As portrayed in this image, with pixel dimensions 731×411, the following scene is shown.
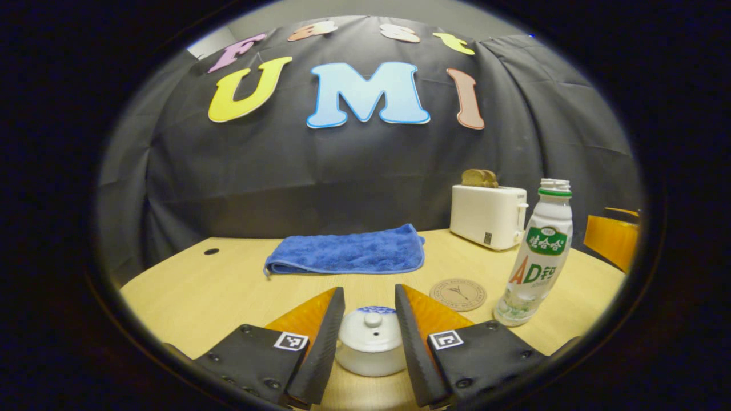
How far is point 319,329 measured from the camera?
0.079 meters

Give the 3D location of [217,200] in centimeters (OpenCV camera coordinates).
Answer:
(-60.3, -4.4, 54.1)

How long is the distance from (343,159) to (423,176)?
265mm

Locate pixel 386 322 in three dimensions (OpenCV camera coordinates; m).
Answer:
(0.013, 0.101, 0.121)

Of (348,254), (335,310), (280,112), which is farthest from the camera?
(280,112)

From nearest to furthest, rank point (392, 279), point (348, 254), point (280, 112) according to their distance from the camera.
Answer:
point (392, 279) → point (348, 254) → point (280, 112)

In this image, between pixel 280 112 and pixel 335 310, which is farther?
pixel 280 112

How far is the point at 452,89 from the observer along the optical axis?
1.647 ft

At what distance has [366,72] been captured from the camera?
48.7 cm

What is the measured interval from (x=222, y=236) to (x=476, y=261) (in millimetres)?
899

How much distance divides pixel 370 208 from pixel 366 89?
472 millimetres

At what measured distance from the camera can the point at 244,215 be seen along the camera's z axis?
0.575 m

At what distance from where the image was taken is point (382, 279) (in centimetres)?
34.8

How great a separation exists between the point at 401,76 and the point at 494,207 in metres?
0.586

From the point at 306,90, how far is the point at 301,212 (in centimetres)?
49.6

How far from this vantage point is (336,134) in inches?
21.14

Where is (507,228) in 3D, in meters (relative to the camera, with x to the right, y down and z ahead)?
(0.331, 0.050, 0.354)

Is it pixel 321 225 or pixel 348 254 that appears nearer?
pixel 348 254

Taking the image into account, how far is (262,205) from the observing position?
0.572 m

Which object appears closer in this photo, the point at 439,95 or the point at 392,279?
the point at 392,279

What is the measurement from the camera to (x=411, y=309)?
0.102 metres

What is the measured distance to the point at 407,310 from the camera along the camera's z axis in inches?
3.93

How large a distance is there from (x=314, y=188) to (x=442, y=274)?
46.3cm
